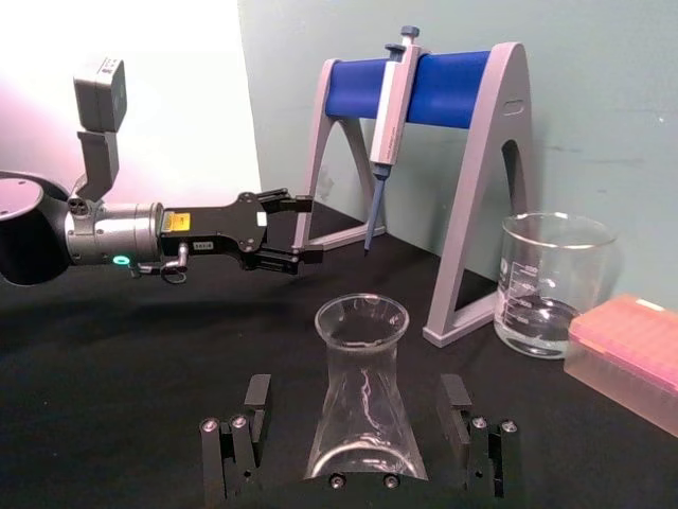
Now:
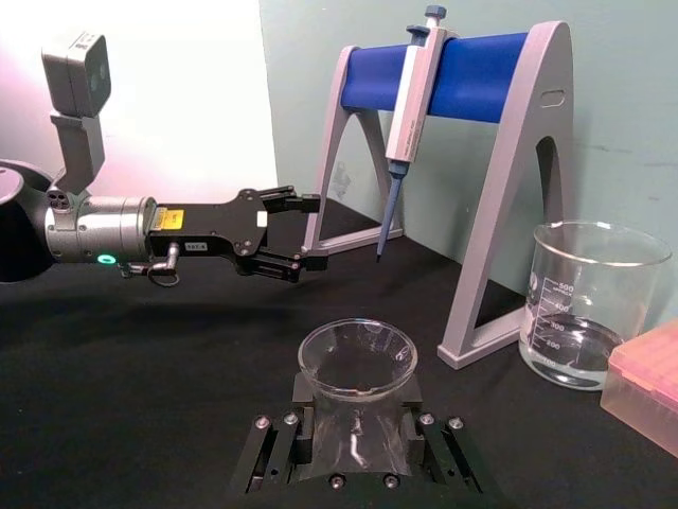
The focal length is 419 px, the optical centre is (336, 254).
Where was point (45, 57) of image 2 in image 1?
[76, 82]
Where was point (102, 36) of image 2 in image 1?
[121, 61]
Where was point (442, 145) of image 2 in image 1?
[419, 149]
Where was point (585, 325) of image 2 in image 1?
[550, 303]
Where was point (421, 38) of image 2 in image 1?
[398, 55]
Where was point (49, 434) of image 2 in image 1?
[75, 421]
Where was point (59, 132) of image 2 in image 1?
[84, 146]
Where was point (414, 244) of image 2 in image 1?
[396, 240]
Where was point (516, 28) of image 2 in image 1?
[481, 46]
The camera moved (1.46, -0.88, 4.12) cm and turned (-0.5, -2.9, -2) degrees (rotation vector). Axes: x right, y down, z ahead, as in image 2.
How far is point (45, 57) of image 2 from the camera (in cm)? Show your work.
Same point in image 1: (76, 82)
Lens distortion: small
Corrected for the turn = (76, 82) rotated by (0.5, 2.9, 2) degrees = (110, 74)
Parallax in x = 110 − 45 = 65 px
Pixels from centre = 110 − 336 = -226 px
Depth = (focal length × move right − pixels from centre × move ahead) ÷ parallax = (419 × 1.46 − (-226) × 4.12) ÷ 65 = (611.74 − (-931.12)) ÷ 65 = 1542.86 ÷ 65 = 23.7 cm
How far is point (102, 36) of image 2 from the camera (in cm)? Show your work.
Same point in image 1: (121, 61)
Lens distortion: small
Corrected for the turn = (121, 61) rotated by (0.5, 2.9, 2) degrees = (153, 54)
Parallax in x = 153 − 102 = 51 px
Pixels from centre = 153 − 336 = -183 px
Depth = (focal length × move right − pixels from centre × move ahead) ÷ parallax = (419 × 1.46 − (-183) × 4.12) ÷ 51 = (611.74 − (-753.96)) ÷ 51 = 1365.7 ÷ 51 = 26.8 cm
